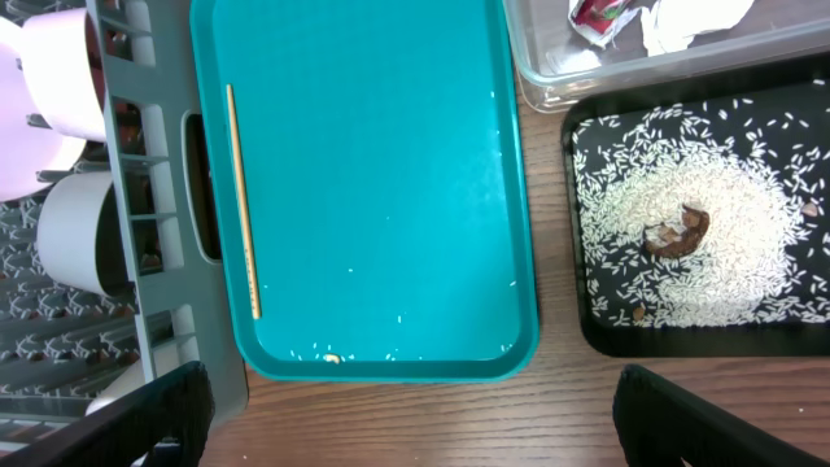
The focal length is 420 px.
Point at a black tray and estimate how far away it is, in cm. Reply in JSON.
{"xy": [585, 311], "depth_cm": 33.4}
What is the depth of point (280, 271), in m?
0.423
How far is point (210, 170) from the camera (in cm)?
42.3
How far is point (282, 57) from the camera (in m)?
0.401
